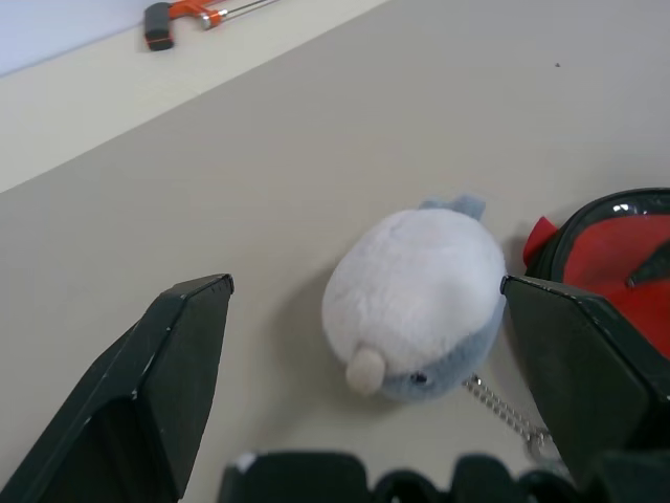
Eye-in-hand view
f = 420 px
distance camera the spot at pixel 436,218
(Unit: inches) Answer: 6.2 in
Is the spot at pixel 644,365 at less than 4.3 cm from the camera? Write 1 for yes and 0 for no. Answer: 0
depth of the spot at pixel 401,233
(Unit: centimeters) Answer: 15.4 cm
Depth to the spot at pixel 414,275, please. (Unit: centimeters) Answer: 14.0 cm
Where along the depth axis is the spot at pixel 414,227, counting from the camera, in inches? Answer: 6.1 in
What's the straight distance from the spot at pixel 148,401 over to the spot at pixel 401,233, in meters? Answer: 0.111 m
